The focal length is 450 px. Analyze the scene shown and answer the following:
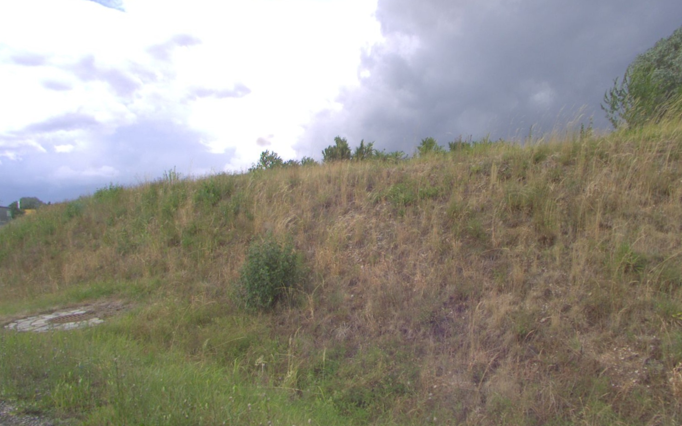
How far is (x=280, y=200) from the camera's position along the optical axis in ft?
36.4

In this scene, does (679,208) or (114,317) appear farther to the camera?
(114,317)

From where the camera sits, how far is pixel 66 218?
19.2 m

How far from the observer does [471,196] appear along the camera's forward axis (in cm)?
828

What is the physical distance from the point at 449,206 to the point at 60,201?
24194mm

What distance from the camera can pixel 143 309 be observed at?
834 centimetres

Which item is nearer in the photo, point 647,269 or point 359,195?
point 647,269

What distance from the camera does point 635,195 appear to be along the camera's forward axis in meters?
6.46

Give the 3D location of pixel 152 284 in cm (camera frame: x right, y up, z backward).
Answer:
(-386, -143, -960)

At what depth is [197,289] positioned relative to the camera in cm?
897

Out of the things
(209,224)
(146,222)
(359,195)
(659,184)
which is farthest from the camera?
(146,222)

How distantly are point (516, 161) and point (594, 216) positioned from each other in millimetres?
2342

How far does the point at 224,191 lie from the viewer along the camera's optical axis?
43.8ft

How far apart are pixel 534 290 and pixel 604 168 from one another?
310 centimetres

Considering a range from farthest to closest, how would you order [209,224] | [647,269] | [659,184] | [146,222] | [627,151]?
[146,222]
[209,224]
[627,151]
[659,184]
[647,269]

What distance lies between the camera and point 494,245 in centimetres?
680

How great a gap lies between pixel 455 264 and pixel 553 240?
146 cm

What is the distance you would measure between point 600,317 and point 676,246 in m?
1.54

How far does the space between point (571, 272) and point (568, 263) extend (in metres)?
0.21

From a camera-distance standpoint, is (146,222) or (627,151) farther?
(146,222)

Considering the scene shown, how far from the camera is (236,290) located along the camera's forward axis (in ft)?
24.5

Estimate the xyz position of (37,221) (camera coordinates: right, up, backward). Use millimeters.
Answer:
(-13196, -372, -20816)

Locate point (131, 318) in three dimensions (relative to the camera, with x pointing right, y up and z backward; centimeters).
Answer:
(-333, -163, -743)
